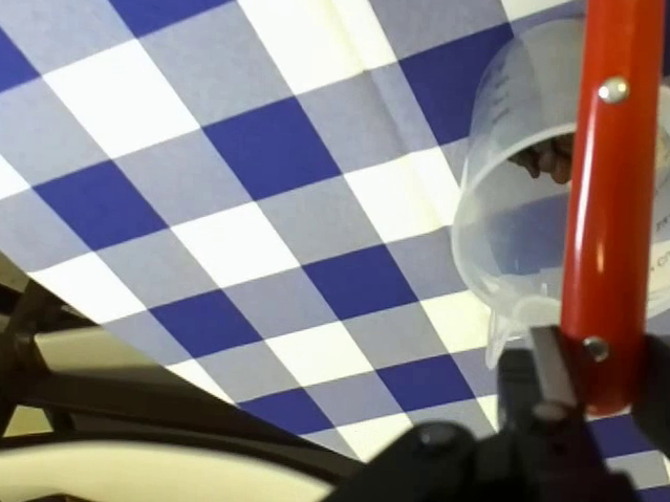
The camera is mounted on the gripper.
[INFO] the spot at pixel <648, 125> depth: 5.8 inches
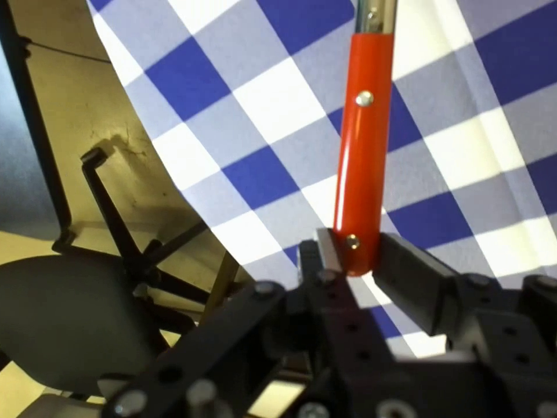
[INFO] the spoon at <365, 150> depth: 6.1 inches
